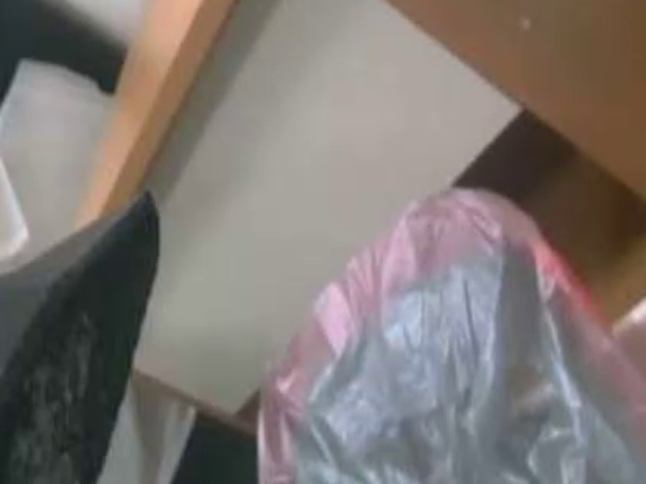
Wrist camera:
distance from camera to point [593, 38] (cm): 44
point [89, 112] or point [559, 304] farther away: point [89, 112]
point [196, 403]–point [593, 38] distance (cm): 40
